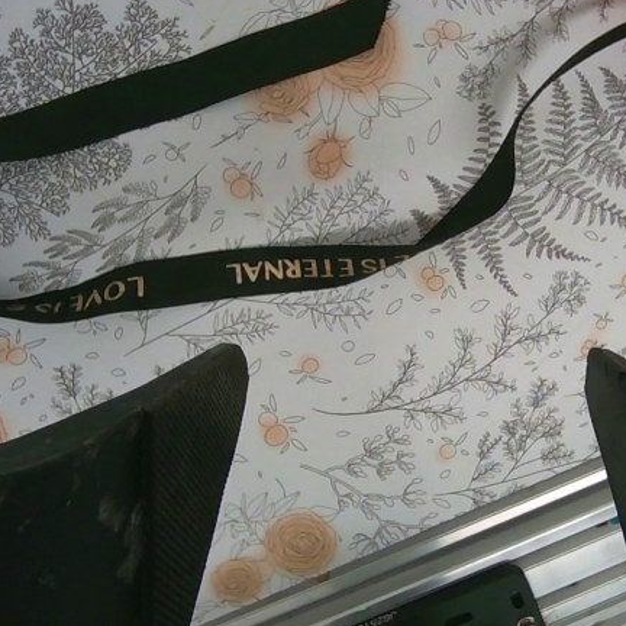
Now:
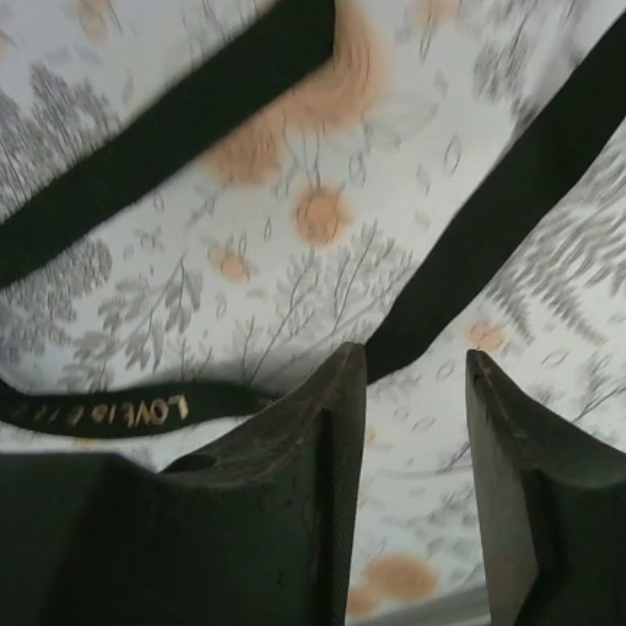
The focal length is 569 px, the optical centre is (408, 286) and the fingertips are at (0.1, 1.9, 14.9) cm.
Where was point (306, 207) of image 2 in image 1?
[318, 150]
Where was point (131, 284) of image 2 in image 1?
[139, 189]
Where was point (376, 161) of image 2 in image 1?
[380, 126]
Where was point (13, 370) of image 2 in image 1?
out of view
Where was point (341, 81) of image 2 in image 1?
[369, 66]
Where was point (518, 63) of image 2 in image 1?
[487, 81]
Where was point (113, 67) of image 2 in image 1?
[202, 14]
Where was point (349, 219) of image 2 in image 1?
[349, 165]
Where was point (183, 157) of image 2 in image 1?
[233, 90]
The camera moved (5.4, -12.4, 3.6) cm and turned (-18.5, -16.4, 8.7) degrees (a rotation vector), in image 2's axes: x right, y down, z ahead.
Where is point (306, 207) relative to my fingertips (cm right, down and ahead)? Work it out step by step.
Match in image 1: (318, 150)
Lens distortion: small
Without the rotation = (318, 150) rotated by (18.5, 16.4, -8.7) degrees = (444, -61)
Shift in y = -61 - 207 = -268 px
Pixels from centre = -61 - 286 = -347 px
Depth = (focal length * move down - pixels from centre * move ahead) / shift = (569 * (-12.4) - (-347) * 3.6) / (-268) = (-7055.6 - (-1249.2)) / (-268) = -5806.4 / (-268) = 21.7 cm
Right of the camera = (x - centre x) * depth / focal length = (306 - 408) * 21.7 / 569 = -3.9 cm
Down from the camera = (y - centre y) * depth / focal length = (207 - 286) * 21.7 / 569 = -3.0 cm
Offset = (right, down, depth) - fingertips = (-3.9, -3.0, 21.7) - (0.1, 1.9, 14.9) = (-4.0, -4.9, 6.8) cm
Between the fingers? no
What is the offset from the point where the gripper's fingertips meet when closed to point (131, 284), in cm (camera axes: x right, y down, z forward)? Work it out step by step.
Match in image 1: (139, 189)
Lens distortion: small
Without the rotation = (139, 189) rotated by (18.5, 16.4, -8.7) degrees = (278, 33)
Shift in y = 33 - 284 = -251 px
Pixels from centre = 33 - 286 = -253 px
Depth = (focal length * move down - pixels from centre * move ahead) / shift = (569 * (-12.4) - (-253) * 3.6) / (-251) = (-7055.6 - (-910.8)) / (-251) = -6144.8 / (-251) = 24.5 cm
Right of the camera ≈ -12.1 cm
Down from the camera ≈ -0.1 cm
Offset = (right, down, depth) - fingertips = (-12.1, -0.1, 24.5) - (0.1, 1.9, 14.9) = (-12.2, -2.0, 9.6) cm
Between the fingers? no
